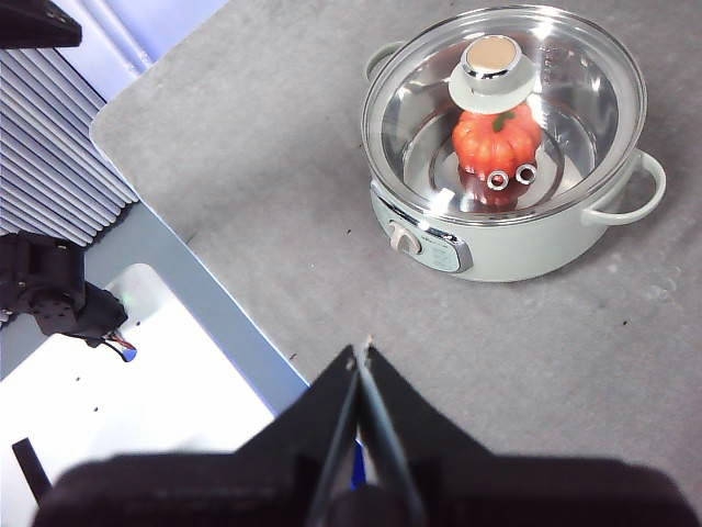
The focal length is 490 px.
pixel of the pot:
(x=516, y=235)
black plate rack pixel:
No black plate rack in view.
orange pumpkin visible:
Yes.
